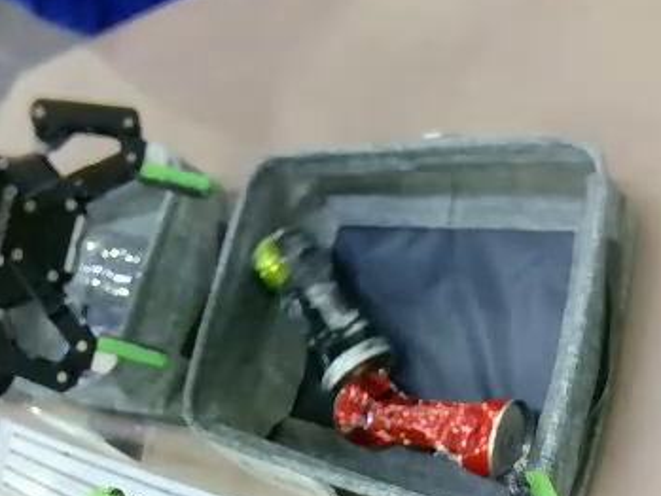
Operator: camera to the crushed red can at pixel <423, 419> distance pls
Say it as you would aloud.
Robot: sixteen inches
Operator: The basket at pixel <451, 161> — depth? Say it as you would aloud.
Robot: eighteen inches
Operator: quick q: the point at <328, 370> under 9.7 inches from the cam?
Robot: no
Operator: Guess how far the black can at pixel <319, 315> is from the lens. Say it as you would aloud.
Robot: nineteen inches
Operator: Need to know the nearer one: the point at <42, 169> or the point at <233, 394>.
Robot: the point at <42, 169>
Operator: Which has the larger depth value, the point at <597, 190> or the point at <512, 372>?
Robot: the point at <512, 372>
